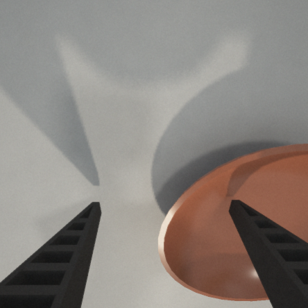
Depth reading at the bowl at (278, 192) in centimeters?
10.1
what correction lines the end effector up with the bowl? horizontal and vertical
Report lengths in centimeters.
right 6.4; up 0.6
